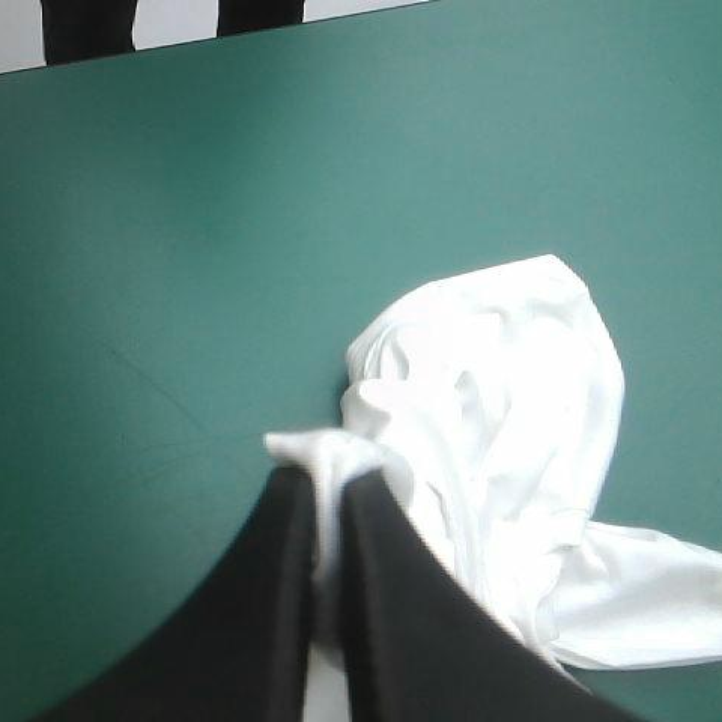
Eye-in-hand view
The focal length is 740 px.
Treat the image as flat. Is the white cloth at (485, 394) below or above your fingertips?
Above

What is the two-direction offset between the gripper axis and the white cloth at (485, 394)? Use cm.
Right 8.9cm, down 11.2cm

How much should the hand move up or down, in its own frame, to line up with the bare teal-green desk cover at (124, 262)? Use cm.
Down 6.1cm

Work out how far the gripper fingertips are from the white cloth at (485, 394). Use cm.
About 30.7cm

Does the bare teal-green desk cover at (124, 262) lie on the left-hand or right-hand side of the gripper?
Left

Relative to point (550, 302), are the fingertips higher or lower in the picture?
Lower

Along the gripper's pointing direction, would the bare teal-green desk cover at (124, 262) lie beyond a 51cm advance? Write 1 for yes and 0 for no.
0

